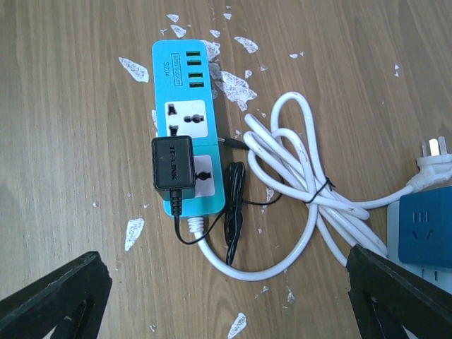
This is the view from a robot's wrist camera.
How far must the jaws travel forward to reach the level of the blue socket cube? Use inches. 3.8 inches
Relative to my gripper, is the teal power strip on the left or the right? left
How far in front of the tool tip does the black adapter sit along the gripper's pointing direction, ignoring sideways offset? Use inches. 3.4 inches
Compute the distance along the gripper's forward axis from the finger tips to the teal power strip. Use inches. 6.2 inches
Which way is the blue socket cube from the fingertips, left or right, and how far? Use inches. right 6.0 inches
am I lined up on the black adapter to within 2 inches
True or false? true
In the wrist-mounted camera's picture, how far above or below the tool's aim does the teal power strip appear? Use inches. up 0.4 inches
